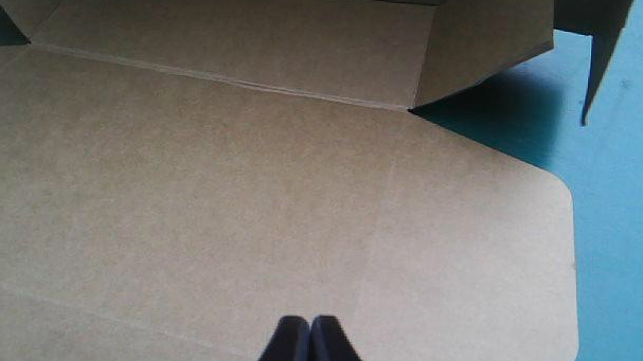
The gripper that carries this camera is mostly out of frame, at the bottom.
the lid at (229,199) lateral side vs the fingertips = Left
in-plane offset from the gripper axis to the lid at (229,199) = 4 cm left, then 2 cm down
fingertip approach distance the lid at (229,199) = 17 cm
